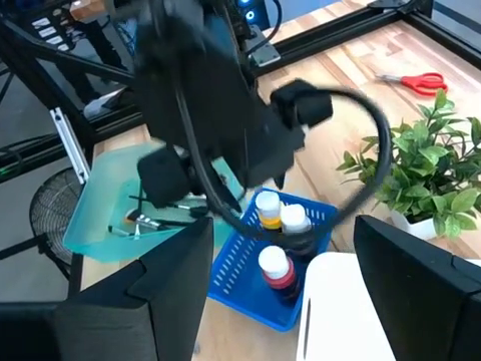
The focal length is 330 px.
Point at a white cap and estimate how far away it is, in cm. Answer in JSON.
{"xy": [273, 257], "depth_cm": 32.3}
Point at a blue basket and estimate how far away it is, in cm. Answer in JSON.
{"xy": [238, 289], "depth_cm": 41.4}
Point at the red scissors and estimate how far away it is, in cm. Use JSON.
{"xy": [428, 81], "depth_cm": 55.7}
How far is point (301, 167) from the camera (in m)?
0.517
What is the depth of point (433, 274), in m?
0.072
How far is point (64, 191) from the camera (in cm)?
117.3
